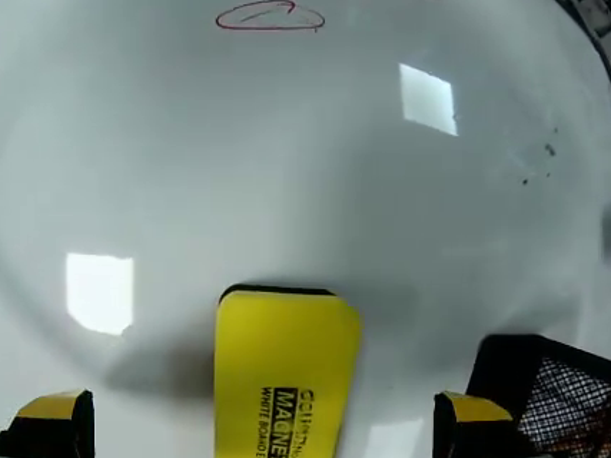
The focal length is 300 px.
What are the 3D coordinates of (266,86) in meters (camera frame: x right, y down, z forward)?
(-0.015, -0.065, 0.125)

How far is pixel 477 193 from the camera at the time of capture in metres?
0.147

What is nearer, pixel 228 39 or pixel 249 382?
pixel 249 382

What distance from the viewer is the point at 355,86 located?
135mm

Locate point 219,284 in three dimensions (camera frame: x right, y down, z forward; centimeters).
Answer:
(-3.4, 2.2, 11.6)

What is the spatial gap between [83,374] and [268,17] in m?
0.198

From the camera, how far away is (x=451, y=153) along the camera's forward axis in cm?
14.4

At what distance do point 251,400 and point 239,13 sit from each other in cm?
17.6

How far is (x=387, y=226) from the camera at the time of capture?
0.133 m

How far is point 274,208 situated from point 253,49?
79 millimetres

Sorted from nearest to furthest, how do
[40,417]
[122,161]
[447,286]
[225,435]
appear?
[40,417]
[225,435]
[122,161]
[447,286]

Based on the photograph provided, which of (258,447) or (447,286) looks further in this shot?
(447,286)

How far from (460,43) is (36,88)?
0.254 m

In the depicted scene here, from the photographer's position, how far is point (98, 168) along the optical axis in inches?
4.23

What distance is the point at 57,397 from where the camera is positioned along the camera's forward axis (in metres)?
0.058

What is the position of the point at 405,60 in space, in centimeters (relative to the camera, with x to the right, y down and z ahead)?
(5.8, -9.4, 14.3)

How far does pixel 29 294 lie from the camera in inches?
3.75

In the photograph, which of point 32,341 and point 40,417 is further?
point 32,341

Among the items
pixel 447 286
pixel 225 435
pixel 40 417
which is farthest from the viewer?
pixel 447 286

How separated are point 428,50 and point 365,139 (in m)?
0.083

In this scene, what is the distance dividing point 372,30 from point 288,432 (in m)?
0.197

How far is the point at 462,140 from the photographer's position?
147 millimetres

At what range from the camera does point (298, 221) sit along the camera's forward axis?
0.125 m
